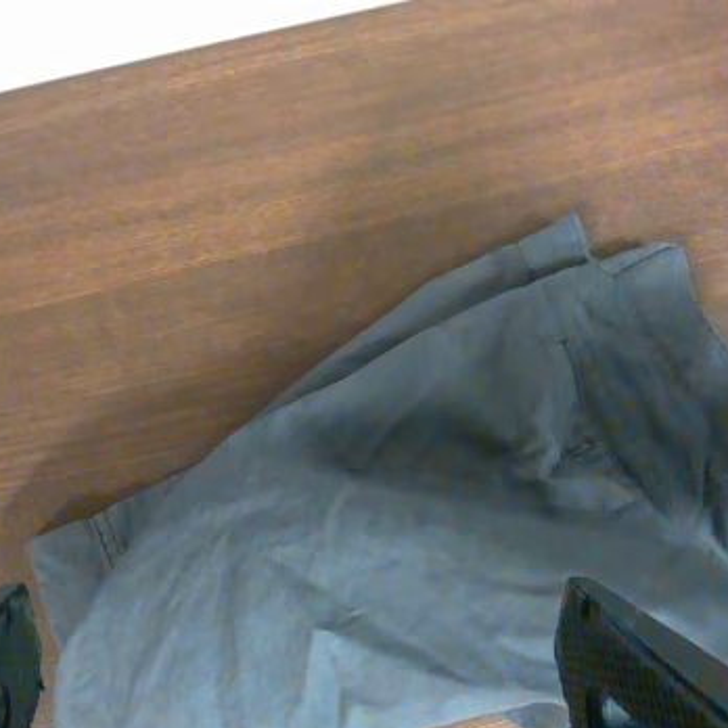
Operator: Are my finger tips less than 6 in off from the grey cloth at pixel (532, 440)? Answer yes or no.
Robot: No.
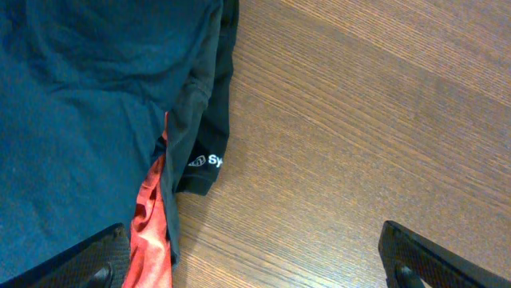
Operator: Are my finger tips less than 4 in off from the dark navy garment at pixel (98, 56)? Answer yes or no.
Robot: No.
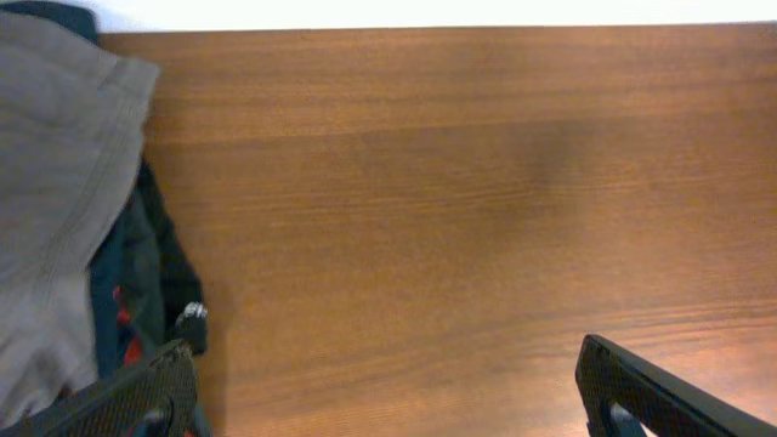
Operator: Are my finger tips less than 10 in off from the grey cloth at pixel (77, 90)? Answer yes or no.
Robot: No.
